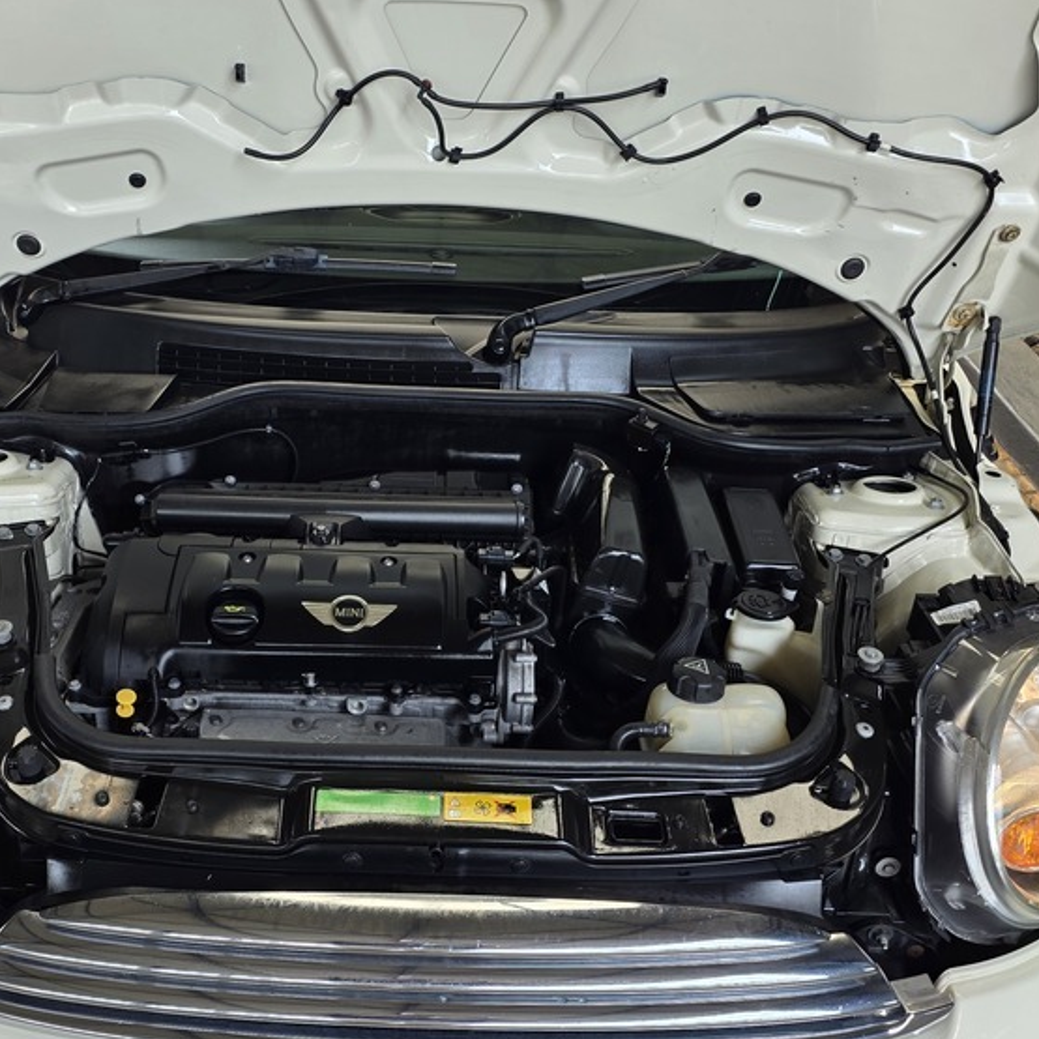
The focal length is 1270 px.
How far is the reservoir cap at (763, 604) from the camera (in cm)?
152.2
